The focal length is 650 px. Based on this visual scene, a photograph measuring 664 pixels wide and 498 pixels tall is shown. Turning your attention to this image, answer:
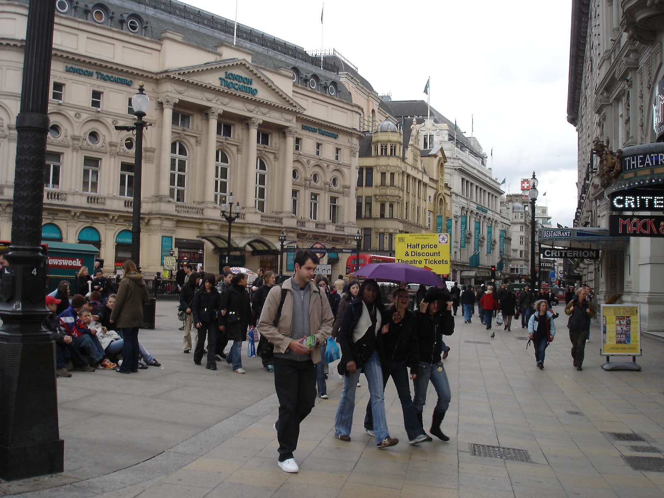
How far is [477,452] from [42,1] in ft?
20.8

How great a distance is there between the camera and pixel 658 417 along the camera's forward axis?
989 centimetres

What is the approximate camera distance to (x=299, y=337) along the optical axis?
6359mm

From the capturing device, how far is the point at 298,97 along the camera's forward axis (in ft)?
192

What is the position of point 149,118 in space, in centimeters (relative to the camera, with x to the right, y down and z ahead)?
(-1300, -930, 4653)

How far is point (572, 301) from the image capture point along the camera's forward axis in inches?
588

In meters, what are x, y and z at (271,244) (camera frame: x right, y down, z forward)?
(-4.73, -0.34, 51.12)

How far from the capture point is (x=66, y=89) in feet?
140

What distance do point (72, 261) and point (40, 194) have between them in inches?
1053

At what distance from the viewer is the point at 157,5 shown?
51406 mm

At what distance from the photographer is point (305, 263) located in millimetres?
6262

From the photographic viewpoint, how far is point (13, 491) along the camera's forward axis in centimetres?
512

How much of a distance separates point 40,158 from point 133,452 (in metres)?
2.98

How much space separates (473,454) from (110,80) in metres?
43.1

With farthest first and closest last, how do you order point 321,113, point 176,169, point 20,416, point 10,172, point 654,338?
point 321,113 > point 176,169 > point 10,172 > point 654,338 > point 20,416

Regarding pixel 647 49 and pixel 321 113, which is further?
pixel 321 113

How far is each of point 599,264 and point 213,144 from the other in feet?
95.2

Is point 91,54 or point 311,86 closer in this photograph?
point 91,54

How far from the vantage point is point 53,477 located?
552cm

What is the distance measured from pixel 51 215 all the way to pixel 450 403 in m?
37.7

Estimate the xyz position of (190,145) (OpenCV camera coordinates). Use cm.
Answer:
(-1083, -793, 5003)

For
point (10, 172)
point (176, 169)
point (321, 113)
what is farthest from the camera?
point (321, 113)

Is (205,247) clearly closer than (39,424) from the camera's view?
No
